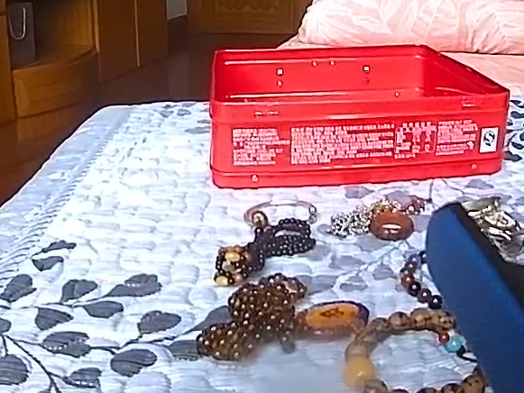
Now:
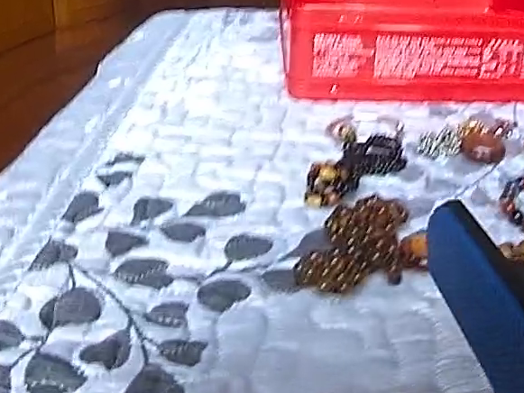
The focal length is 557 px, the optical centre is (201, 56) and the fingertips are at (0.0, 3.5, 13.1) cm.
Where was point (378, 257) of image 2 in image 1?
[270, 330]
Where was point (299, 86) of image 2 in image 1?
[222, 175]
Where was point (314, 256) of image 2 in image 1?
[213, 329]
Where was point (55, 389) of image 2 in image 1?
out of view
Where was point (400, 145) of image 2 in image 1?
[310, 227]
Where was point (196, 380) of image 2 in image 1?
out of view
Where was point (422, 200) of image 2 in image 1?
[325, 277]
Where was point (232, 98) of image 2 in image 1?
[161, 189]
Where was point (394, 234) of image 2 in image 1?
[291, 308]
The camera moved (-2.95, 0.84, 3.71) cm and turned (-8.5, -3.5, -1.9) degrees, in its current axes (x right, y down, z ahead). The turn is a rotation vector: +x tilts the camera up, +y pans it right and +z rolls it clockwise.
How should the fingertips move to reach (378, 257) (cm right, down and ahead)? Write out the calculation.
In image 1: (270, 330)
Lens distortion: too large to triangulate
Depth ≈ 21.8 cm
Right of the camera ≈ 7.6 cm
Down from the camera ≈ 8.6 cm
From the fingertips = (right, down, depth) − fingertips = (7.6, 8.6, 21.8) − (0.0, 3.5, 13.1) = (7.6, 5.1, 8.7) cm
Between the fingers? no
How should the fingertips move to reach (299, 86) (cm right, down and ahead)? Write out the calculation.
In image 1: (222, 175)
Lens distortion: small
Corrected for the turn = (222, 175) rotated by (8.5, 3.5, 1.9) degrees = (253, 92)
Disparity in x = 253 − 299 = -46 px
Pixels from centre = 253 − 201 = 52 px
Depth = (focal length × move right − pixels from centre × move ahead) / disparity = (557 × (-2.95) − 52 × 3.71) / (-46) = (-1643.15 − 192.92) / (-46) = -1836.07 / (-46) = 39.9 cm
Right of the camera = (x − centre x) × depth / focal length = (299 − 201) × 39.9 / 557 = 7.0 cm
Down from the camera = (y − centre y) × depth / focal length = (86 − 56) × 39.9 / 557 = 2.1 cm
From the fingertips = (right, down, depth) − fingertips = (7.0, 2.1, 39.9) − (0.0, 3.5, 13.1) = (7.0, -1.4, 26.8) cm
Between the fingers? no
